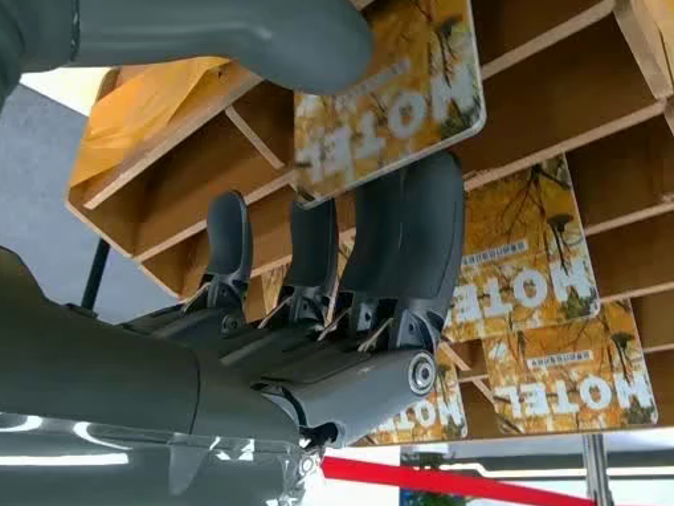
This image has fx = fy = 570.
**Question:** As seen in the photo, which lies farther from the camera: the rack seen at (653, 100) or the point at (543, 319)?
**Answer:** My answer is the point at (543, 319).

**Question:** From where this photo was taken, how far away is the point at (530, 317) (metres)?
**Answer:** Looks like 0.208 m.

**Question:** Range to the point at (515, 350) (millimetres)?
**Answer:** Roughly 280 mm from the viewpoint.

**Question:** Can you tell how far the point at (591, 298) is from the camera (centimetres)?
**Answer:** The depth is 19.3 cm.

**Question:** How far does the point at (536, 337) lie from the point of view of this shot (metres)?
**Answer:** Its depth is about 0.274 m.

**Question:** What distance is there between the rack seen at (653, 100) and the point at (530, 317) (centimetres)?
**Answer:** Straight line: 8.6 cm.

